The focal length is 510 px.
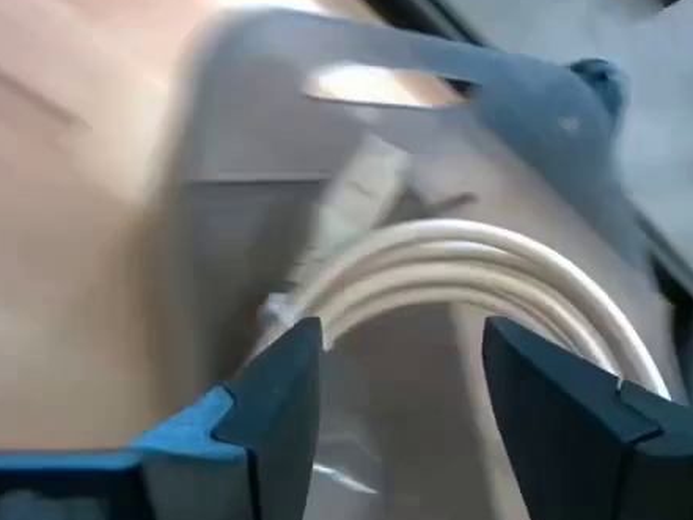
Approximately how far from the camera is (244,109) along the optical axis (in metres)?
0.184

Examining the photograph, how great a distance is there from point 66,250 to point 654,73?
287.5 cm

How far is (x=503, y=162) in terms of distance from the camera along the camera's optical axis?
252 millimetres

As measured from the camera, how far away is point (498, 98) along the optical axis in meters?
0.249

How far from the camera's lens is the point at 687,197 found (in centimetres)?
233.1

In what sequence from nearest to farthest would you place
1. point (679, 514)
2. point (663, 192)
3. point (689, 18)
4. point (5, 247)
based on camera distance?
point (679, 514)
point (5, 247)
point (663, 192)
point (689, 18)

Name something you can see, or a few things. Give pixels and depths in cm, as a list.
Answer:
- beige coil (472, 292): 16.6 cm

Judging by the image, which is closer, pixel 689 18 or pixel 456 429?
pixel 456 429

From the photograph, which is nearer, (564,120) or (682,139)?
(564,120)

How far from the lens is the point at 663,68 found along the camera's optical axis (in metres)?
2.464

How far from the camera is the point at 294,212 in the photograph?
18.4 cm

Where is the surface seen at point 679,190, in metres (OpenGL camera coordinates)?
(1.542, 0.321, -2.304)

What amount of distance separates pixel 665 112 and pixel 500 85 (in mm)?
2647

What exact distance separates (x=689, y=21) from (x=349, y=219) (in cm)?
345.1

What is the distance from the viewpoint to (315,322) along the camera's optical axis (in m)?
0.105

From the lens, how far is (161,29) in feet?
0.599

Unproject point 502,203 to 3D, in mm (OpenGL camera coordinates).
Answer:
(74, 27, -242)

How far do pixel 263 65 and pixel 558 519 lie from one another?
17.0 centimetres
